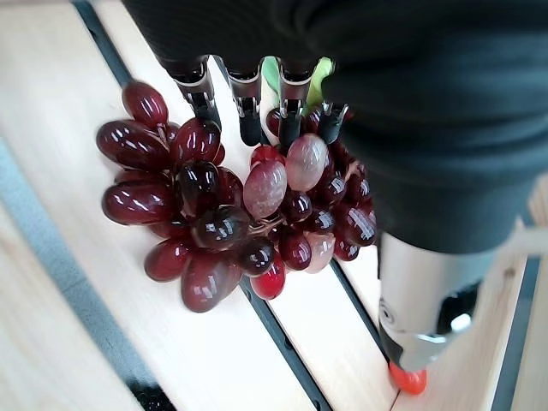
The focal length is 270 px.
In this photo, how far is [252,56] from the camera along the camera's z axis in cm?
7.5

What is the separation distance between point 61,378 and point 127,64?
177 millimetres

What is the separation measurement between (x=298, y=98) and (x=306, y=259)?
8.8 cm

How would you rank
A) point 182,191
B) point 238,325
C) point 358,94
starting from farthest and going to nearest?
point 238,325 → point 182,191 → point 358,94

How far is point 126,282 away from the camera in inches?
5.83

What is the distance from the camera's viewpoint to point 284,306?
19.5cm

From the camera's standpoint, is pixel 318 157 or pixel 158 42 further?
pixel 318 157

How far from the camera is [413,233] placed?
0.062m

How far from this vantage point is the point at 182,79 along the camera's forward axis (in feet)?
0.376

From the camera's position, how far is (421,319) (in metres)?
0.074

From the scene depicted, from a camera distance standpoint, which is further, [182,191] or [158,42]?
[182,191]

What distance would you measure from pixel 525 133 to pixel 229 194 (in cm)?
11.7

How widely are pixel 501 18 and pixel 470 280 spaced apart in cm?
5.3

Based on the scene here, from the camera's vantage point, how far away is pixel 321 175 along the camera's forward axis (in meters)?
0.161

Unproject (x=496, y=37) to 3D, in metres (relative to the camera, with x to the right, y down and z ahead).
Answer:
(0.031, -0.026, 0.038)

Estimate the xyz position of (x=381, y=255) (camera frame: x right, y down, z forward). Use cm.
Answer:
(2.9, 1.0, 7.5)

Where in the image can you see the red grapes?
(214, 206)

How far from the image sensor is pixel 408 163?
2.06 inches
